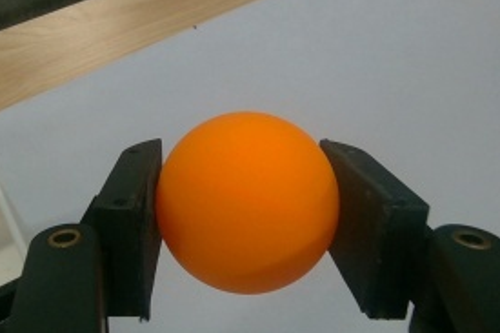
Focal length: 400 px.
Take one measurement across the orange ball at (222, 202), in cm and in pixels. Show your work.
Real span: about 4.1 cm
Endpoints: (157, 202), (339, 202)
Apparent span = 339 - 157 = 182 px
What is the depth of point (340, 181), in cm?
9.4
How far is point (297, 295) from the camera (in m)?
0.232
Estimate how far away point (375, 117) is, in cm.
30.2
